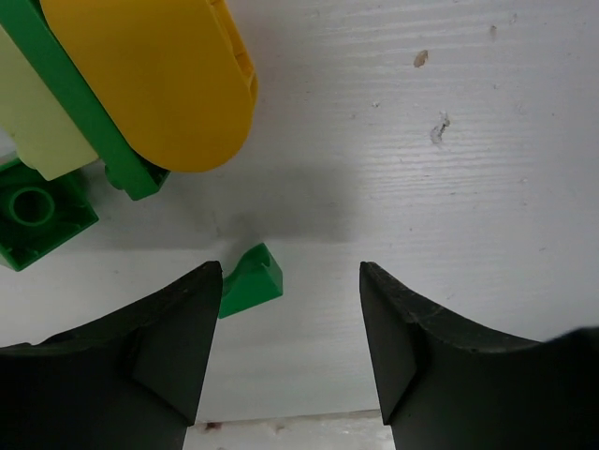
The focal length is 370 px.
**depth of the point at (550, 145)
Report lengths in inches. Number only.**
5.7

**How far off is the point at (132, 108) from whoever took this picture (inches)? Number only.**
3.9

**Is the camera closer to the point at (251, 297) than to the point at (13, 172)? (yes/no)**
No.

